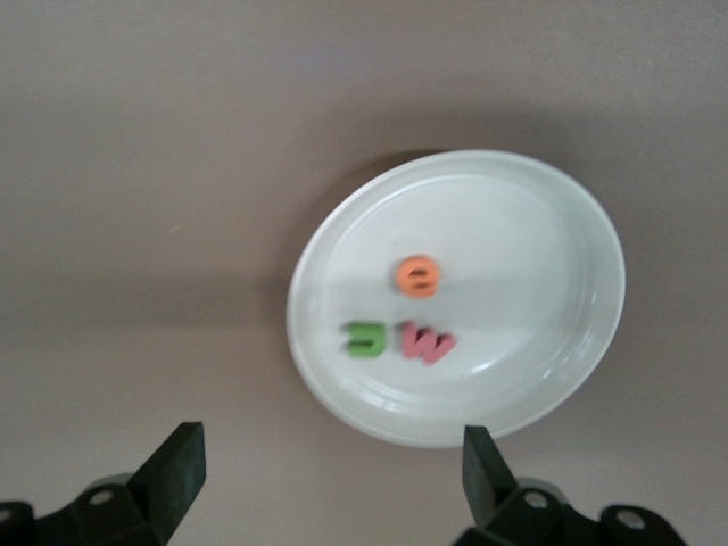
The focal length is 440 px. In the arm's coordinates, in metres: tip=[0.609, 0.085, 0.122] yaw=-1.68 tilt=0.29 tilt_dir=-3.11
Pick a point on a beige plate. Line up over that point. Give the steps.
Beige plate: pixel (545, 204)
Going straight down, the gripper lands at: (338, 297)
Gap right in the picture ≈ 0.116 m
Gap up in the picture ≈ 0.058 m
Picture right, in the arm's axes = (cos(yaw), sin(yaw)) = (cos(-1.68), sin(-1.68)) = (-0.109, -0.994)
Picture up, in the arm's axes = (-sin(yaw), cos(yaw)) = (0.994, -0.109)
Move = gap right × picture right + gap up × picture up = 0.116 × (-0.109, -0.994) + 0.058 × (0.994, -0.109) = (0.045, -0.122) m
Goal = tip + move = (0.609, 0.085) + (0.045, -0.122) = (0.654, -0.037) m
Distance to move = √(0.045² + (-0.122)²) = 0.130 m
Lined up before moving (within 0.02 m)? 0.130 ≥ 0.02, so no
